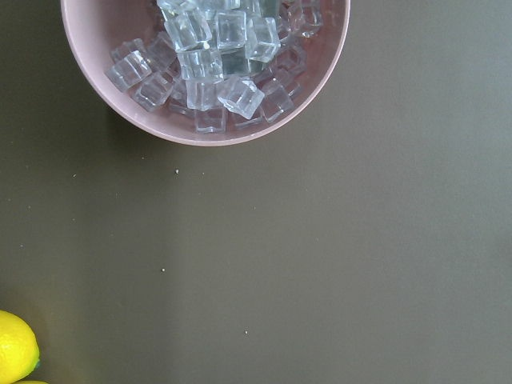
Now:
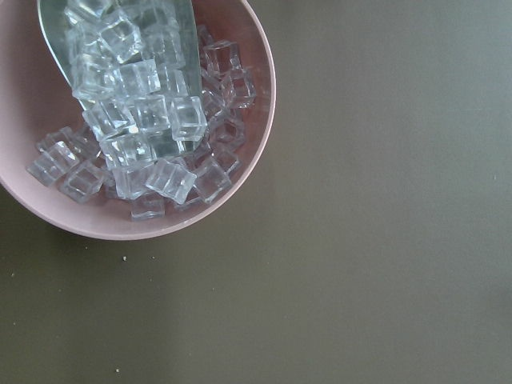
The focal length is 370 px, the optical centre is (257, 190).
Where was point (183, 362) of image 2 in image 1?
[222, 269]
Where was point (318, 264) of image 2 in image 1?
[352, 196]
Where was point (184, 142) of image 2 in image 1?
[252, 63]
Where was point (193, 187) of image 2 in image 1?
[259, 105]
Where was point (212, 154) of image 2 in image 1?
[273, 78]
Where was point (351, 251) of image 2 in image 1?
[384, 188]
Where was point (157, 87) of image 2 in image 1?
[237, 4]
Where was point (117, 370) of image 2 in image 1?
[163, 270]
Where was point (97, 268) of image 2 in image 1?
[151, 177]
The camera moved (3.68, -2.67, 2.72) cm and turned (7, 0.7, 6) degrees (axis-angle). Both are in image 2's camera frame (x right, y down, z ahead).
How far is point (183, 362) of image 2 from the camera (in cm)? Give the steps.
In image 1: (222, 269)
Lens distortion: small
With the camera's turn undone = (222, 269) rotated by (-7, -0.7, -6) degrees = (227, 321)
Shift in x = 227 - 183 = 44 px
Pixels from centre = 227 - 257 = -30 px
Depth = (focal length × move right - pixels from centre × move ahead) / shift = (370 × 3.68 - (-30) × 2.72) / 44 = (1361.6 - (-81.6)) / 44 = 1443.2 / 44 = 32.8 cm
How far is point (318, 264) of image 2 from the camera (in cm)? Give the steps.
In image 1: (352, 196)
Lens distortion: small
With the camera's turn undone = (352, 196) rotated by (-7, -0.7, -6) degrees = (350, 232)
Shift in x = 350 - 318 = 32 px
Pixels from centre = 350 - 257 = 93 px
Depth = (focal length × move right - pixels from centre × move ahead) / shift = (370 × 3.68 - 93 × 2.72) / 32 = (1361.6 - 252.96) / 32 = 1108.64 / 32 = 34.6 cm
